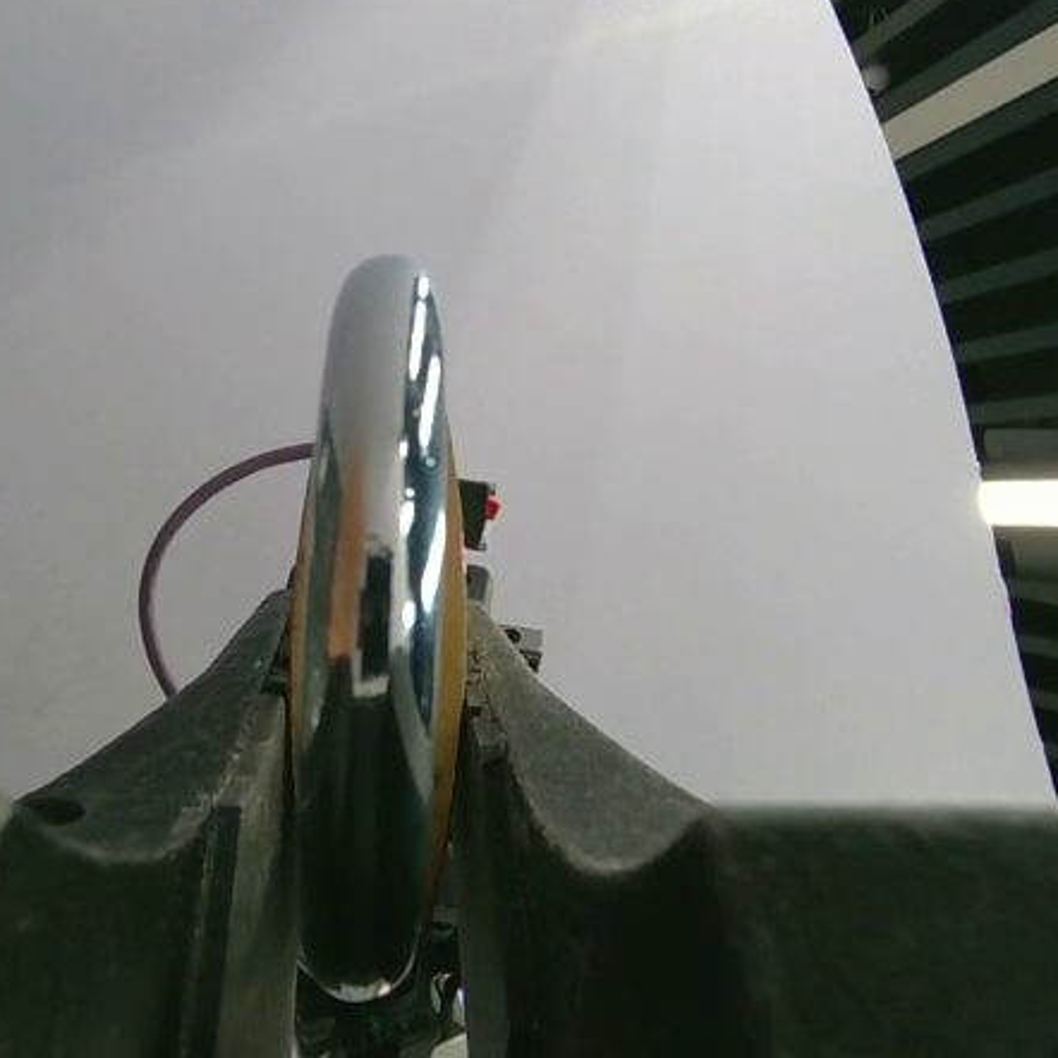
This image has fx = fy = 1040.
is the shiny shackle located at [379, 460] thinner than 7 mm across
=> no
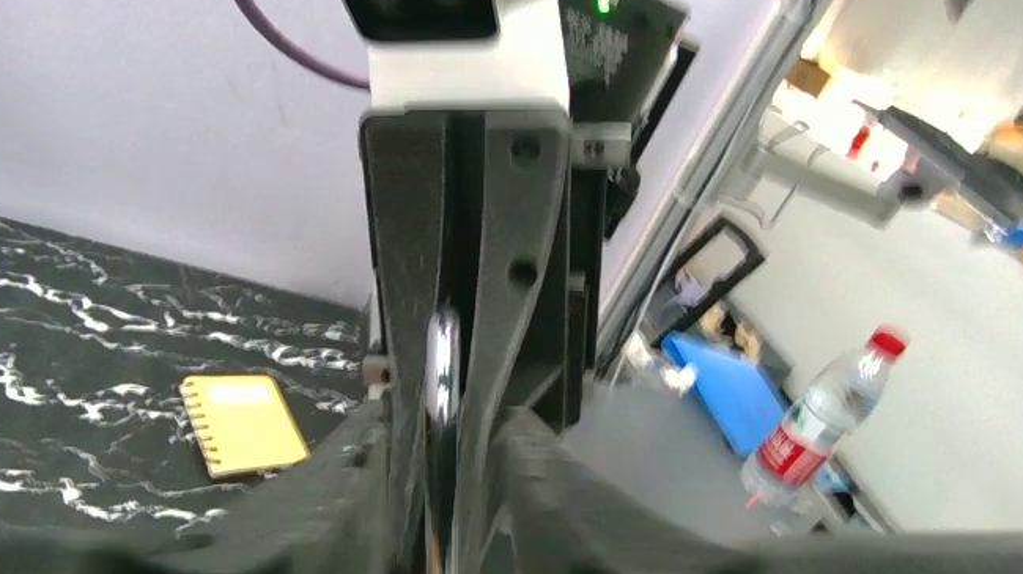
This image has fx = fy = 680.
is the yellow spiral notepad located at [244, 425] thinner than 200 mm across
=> yes
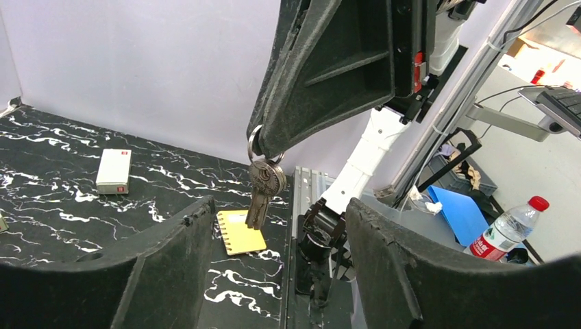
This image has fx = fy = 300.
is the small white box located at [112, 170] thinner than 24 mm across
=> no
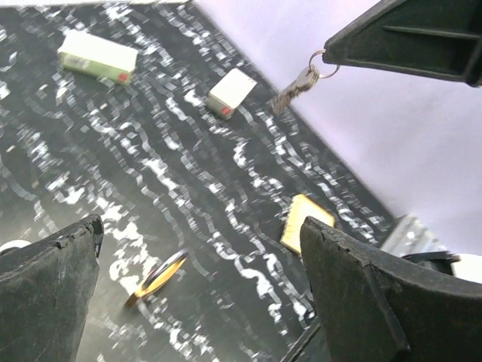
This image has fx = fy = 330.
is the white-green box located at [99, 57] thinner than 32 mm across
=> no
